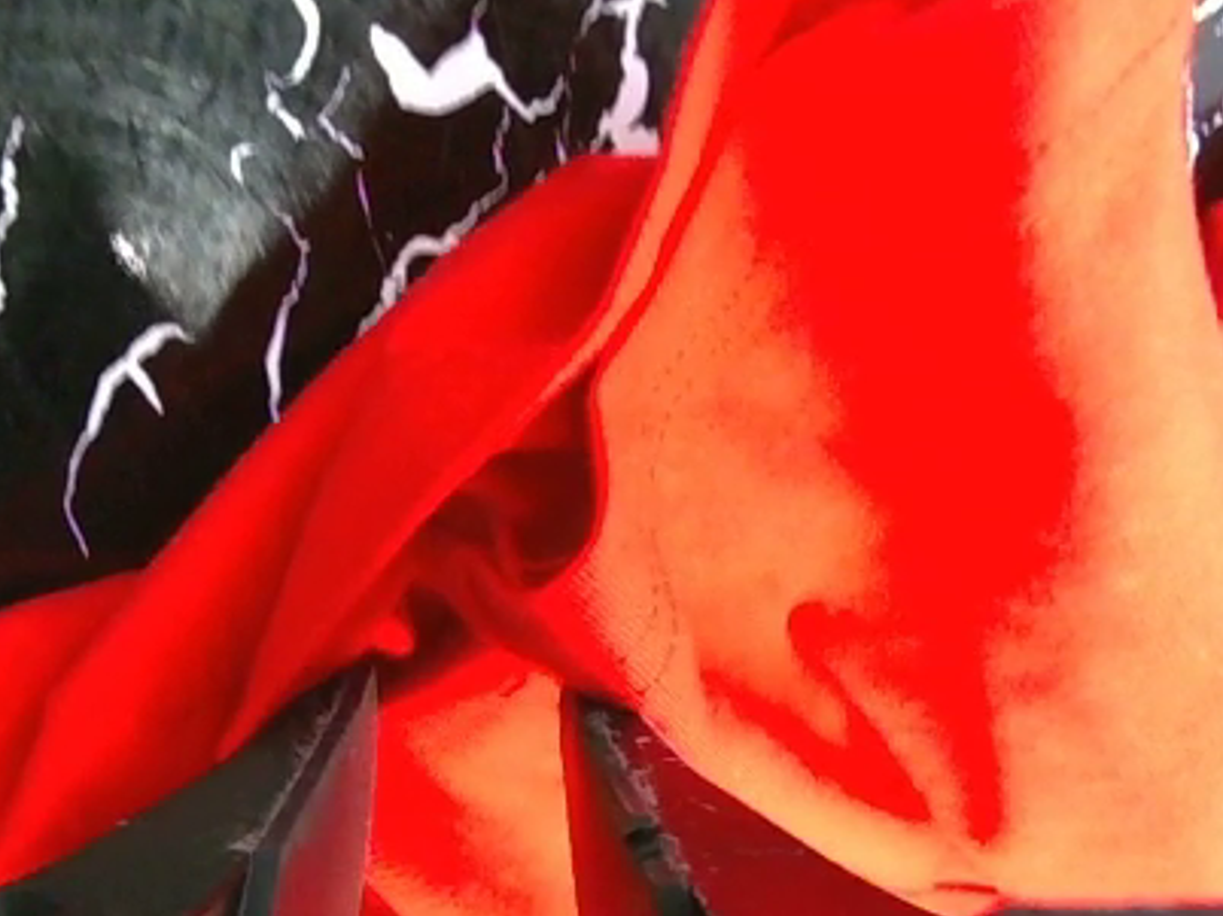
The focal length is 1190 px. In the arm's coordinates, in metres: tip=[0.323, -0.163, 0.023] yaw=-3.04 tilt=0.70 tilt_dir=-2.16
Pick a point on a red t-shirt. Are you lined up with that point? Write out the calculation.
Red t-shirt: at (932, 424)
Where the gripper would land if it went straight down: (463, 709)
Gap right in the image ≈ 0.049 m
Gap up in the image ≈ 0.037 m
Image right, in the arm's axes = (cos(yaw), sin(yaw)) = (cos(-3.04), sin(-3.04)) = (-0.995, -0.101)
Image up, in the arm's axes = (-sin(yaw), cos(yaw)) = (0.101, -0.995)
Move = gap right * image right + gap up * image up = 0.049 * (-0.995, -0.101) + 0.037 * (0.101, -0.995) = (-0.045, -0.042) m
New position = tip + move = (0.323, -0.163) + (-0.045, -0.042) = (0.278, -0.205) m
Distance to move = sqrt((-0.045)^2 + (-0.042)^2) = 0.062 m
Lined up (within 0.02 m)? 0.062 >= 0.02, so no
